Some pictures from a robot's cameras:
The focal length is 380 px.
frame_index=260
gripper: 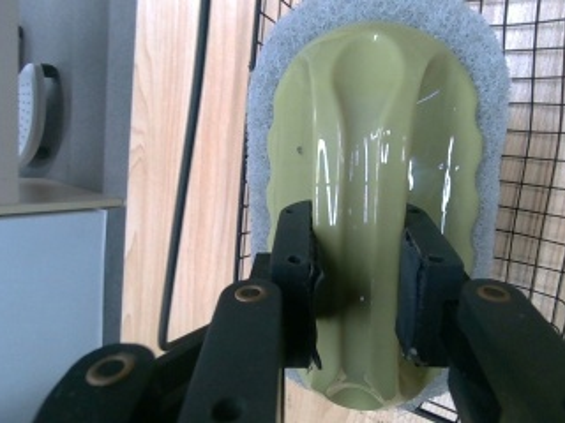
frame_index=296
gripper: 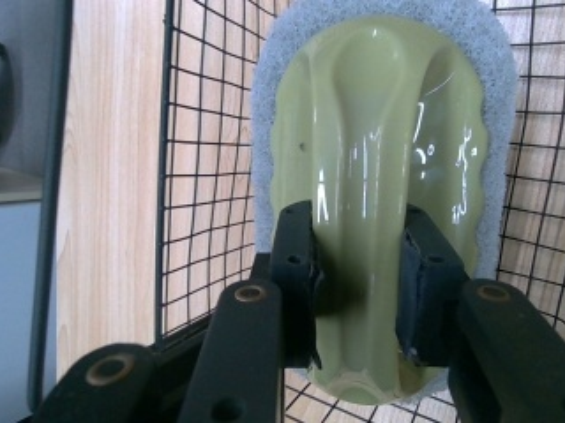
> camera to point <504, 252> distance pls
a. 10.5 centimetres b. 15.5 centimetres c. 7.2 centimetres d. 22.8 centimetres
b
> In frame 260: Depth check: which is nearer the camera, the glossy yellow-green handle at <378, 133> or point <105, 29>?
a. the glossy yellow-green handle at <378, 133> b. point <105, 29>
a
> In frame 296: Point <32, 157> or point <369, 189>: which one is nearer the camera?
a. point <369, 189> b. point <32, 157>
a
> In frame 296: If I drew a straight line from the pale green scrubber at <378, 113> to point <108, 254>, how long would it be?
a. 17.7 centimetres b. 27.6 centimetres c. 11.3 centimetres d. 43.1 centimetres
b
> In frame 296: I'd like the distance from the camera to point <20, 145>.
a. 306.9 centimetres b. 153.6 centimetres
b
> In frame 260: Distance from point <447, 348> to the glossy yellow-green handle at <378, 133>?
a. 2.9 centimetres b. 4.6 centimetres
b
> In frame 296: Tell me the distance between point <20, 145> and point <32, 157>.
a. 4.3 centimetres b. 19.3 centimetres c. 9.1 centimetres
c
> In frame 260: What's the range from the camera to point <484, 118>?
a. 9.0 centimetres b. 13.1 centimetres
a
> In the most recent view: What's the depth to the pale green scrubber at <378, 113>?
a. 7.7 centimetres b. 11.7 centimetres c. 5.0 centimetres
a
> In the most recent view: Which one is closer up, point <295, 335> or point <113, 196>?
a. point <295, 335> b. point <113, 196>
a
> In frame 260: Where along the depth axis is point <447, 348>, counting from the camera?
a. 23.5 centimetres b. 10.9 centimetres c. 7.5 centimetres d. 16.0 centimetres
c
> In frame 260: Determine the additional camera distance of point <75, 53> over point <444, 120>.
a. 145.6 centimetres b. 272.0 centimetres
a
